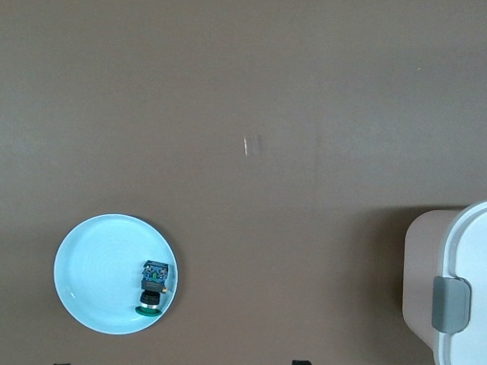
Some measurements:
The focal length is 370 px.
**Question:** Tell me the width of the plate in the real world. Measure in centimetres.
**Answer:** 18.5 cm

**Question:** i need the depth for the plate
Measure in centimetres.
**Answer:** 56.8 cm

